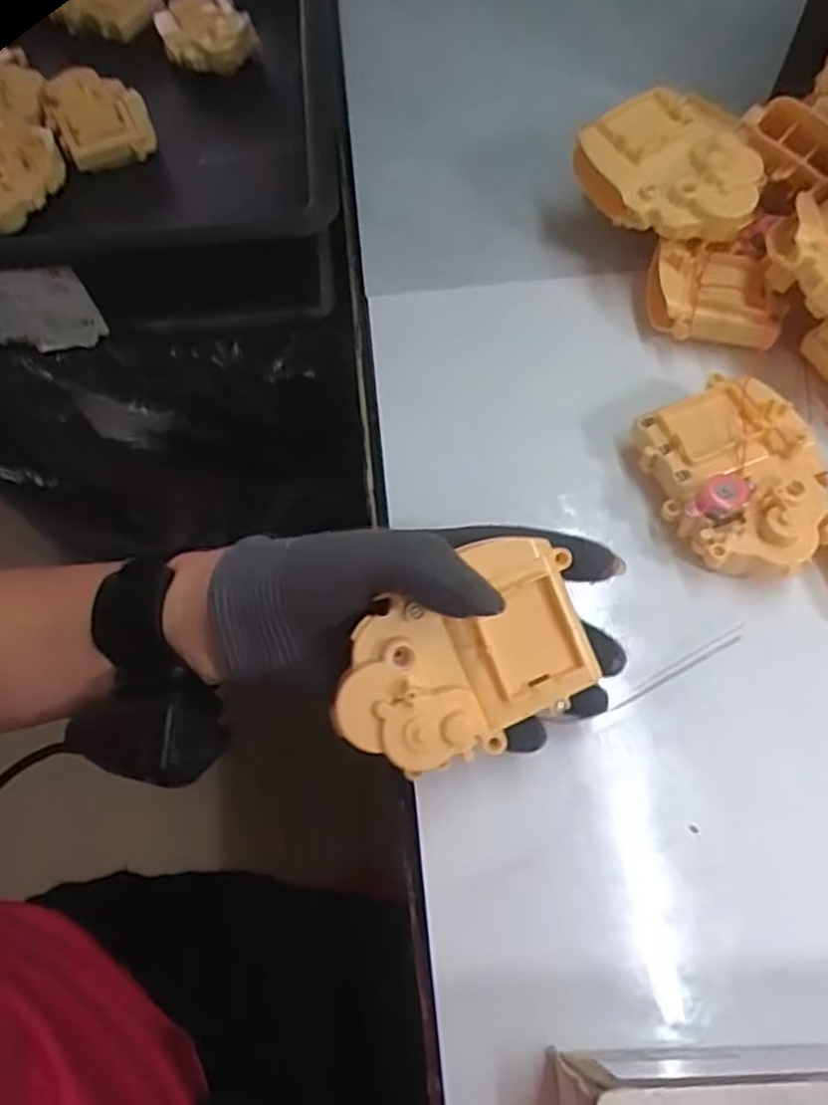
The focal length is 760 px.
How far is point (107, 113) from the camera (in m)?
0.584
